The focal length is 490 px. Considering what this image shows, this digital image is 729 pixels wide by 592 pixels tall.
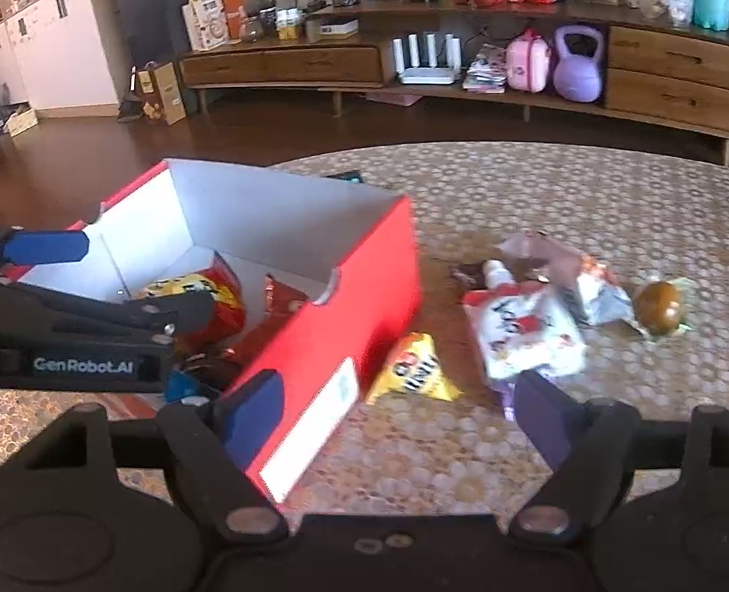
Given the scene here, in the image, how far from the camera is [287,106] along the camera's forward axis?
7.294ft

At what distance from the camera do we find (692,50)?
1131 mm

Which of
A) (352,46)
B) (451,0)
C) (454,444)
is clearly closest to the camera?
(454,444)

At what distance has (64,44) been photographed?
8.492 ft

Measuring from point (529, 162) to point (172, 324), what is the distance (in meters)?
0.49

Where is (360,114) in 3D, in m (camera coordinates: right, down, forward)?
(-0.022, -0.769, 2.015)

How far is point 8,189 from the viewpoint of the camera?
226.5cm

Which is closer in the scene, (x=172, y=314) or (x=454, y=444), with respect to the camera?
(x=172, y=314)

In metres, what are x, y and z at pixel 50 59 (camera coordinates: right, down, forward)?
(-2.323, -1.649, 2.767)

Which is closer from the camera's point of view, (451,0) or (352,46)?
(451,0)

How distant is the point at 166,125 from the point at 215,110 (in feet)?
0.92

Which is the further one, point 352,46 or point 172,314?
point 352,46

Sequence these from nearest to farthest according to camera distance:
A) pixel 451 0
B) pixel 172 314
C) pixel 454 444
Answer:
pixel 172 314 → pixel 454 444 → pixel 451 0

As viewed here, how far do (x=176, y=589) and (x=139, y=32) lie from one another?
9.470 ft

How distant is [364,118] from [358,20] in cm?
41.7

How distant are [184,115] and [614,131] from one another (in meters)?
2.09

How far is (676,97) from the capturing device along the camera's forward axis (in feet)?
4.12

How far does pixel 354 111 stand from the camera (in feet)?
6.69

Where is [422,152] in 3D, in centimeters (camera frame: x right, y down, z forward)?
(7.3, -18.3, 61.6)

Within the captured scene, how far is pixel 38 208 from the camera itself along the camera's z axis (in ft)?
6.43

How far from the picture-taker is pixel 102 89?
2.65 metres

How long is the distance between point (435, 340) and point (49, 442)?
321 mm

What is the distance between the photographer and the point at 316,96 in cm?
225.7
